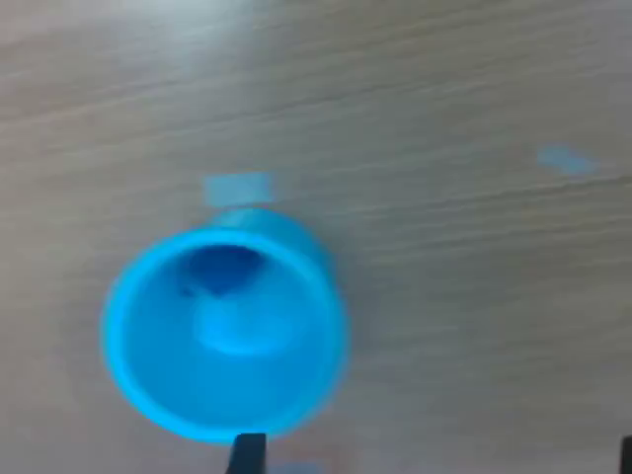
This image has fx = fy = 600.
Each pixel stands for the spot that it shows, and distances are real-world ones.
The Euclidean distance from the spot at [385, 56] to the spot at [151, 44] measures 4 inches.
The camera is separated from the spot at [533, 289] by 12 inches.
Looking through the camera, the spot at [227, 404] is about 11 inches away.
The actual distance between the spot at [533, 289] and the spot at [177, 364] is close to 7 inches.
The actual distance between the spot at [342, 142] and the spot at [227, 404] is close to 5 inches.
